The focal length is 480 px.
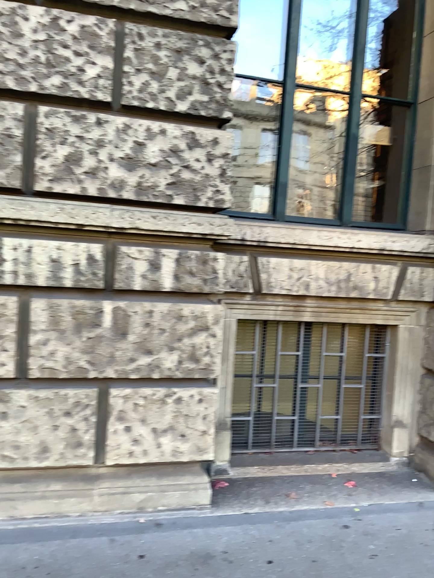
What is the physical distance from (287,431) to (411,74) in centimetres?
292

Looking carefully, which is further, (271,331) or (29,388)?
(271,331)

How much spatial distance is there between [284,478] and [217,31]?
289 centimetres

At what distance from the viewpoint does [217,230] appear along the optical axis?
2879mm

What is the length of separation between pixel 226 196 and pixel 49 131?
1.03 meters

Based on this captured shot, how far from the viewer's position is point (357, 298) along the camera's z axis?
11.3 feet

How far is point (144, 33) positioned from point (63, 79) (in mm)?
513

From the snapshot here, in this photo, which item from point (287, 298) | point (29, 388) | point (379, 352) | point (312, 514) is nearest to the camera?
point (29, 388)

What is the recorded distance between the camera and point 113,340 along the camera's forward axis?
8.93ft

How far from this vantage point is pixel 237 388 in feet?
11.4

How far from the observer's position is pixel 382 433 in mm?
3648

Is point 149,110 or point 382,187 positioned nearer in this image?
point 149,110

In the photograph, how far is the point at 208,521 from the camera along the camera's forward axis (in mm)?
2760

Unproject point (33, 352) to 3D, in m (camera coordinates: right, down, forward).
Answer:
(-1.00, 0.38, 2.63)

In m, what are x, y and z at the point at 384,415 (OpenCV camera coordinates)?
(1.27, 1.01, 3.64)

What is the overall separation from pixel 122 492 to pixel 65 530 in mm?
353

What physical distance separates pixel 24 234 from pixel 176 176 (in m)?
0.89

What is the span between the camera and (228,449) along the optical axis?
340 cm

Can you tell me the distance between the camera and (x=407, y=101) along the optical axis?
3789 mm

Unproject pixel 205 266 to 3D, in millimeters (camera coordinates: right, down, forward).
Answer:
(-61, -96, 2832)

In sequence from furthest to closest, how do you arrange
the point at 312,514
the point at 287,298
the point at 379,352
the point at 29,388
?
the point at 379,352 > the point at 287,298 > the point at 312,514 > the point at 29,388

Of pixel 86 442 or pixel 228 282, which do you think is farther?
pixel 228 282

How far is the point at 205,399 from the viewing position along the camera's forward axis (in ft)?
9.44
